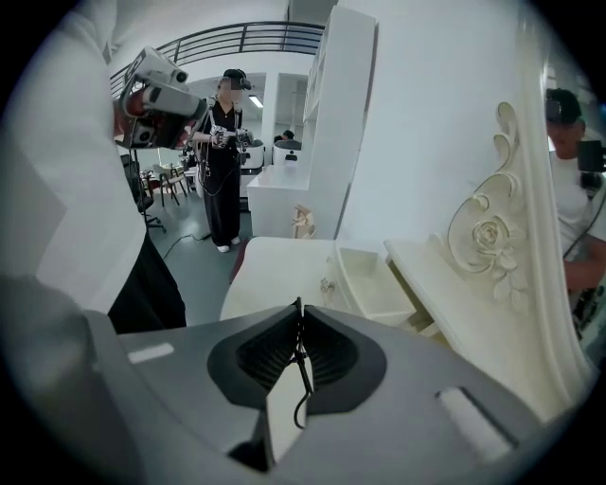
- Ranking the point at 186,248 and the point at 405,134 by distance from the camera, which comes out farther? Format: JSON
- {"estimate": "point at 186,248"}
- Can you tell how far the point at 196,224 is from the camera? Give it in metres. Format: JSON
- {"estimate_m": 1.781}
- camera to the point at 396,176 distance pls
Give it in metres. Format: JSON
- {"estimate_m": 0.467}
